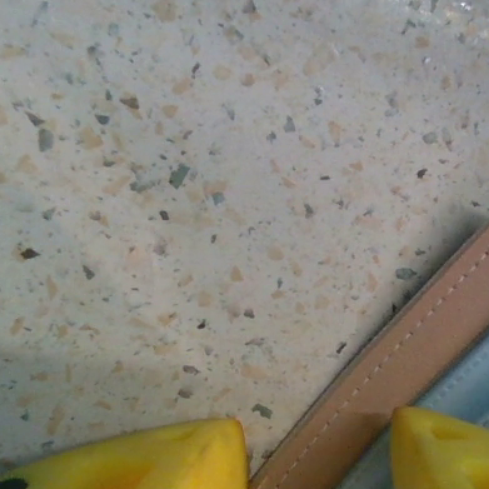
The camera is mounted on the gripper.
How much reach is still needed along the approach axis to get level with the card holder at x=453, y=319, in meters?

0.008 meters.

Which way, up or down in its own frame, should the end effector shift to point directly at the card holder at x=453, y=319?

Up.

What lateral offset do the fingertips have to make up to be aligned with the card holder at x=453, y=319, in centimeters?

2.7 centimeters right.

